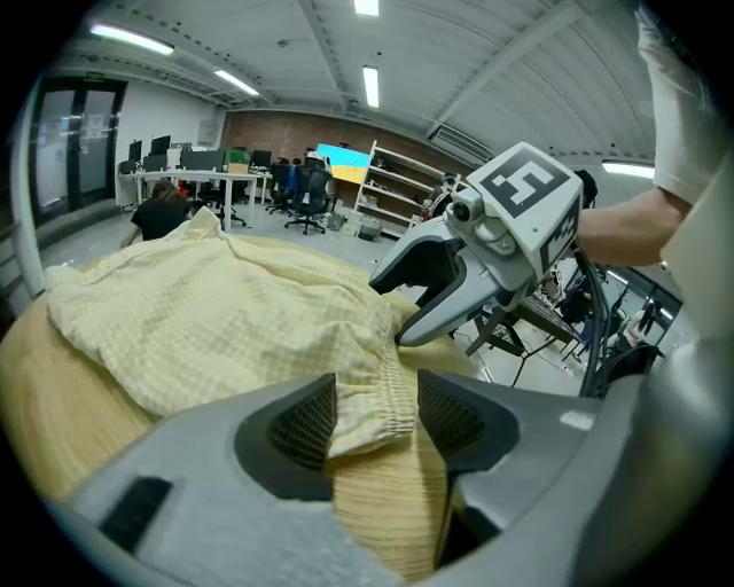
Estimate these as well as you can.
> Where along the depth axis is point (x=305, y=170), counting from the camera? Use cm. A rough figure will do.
213 cm
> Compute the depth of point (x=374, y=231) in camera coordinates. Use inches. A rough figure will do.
132 in
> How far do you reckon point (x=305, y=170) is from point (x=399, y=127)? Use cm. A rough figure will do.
289 cm
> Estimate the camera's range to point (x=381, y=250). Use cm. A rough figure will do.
306 cm
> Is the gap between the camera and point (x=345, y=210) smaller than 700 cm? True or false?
True
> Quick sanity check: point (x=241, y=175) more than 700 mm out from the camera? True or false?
True
